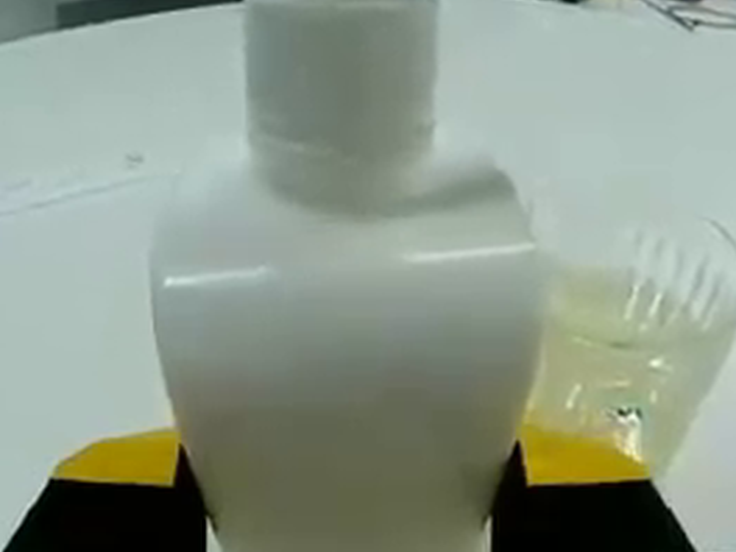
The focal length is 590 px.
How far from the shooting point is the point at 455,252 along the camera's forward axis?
7.7cm

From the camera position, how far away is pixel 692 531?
161mm

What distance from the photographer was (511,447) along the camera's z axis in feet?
0.32

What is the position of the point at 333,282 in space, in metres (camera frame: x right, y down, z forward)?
(-0.004, 0.001, 0.075)

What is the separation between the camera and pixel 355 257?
3.00 inches

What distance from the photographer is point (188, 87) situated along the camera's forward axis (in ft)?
1.73

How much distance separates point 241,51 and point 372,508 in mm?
636

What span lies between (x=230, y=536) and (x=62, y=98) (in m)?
0.54

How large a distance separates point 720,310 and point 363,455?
96 millimetres

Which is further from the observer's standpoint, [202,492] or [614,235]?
[614,235]

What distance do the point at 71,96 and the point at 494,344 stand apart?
564mm

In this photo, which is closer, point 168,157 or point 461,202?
point 461,202

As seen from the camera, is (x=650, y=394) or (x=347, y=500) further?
(x=650, y=394)

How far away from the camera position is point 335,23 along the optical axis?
0.229 ft

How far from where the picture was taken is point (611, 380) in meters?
0.12

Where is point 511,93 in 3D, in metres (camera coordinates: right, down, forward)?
(0.133, -0.164, 0.511)

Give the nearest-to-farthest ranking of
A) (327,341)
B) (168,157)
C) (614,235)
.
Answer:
(327,341) < (614,235) < (168,157)

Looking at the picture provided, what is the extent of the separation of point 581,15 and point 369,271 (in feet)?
3.24

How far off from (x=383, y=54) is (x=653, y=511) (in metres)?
0.08

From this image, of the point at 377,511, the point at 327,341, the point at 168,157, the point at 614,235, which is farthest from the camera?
the point at 168,157

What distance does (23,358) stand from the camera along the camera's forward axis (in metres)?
0.22

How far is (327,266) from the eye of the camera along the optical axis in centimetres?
7.5

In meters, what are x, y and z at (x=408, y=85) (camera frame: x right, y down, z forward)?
(0.006, -0.026, 0.077)
